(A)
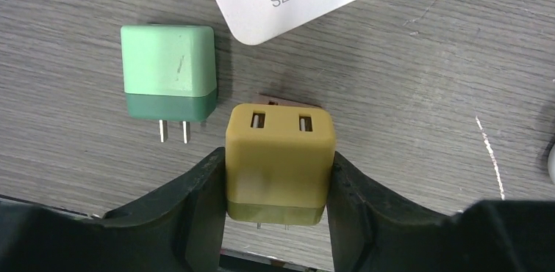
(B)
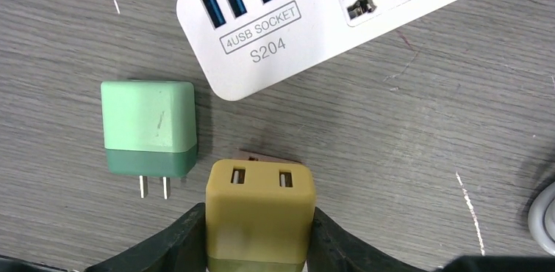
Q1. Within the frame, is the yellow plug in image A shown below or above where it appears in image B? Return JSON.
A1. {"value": "above"}

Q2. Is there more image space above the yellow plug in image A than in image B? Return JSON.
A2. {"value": "no"}

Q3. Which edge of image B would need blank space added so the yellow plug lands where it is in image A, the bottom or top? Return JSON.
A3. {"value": "bottom"}

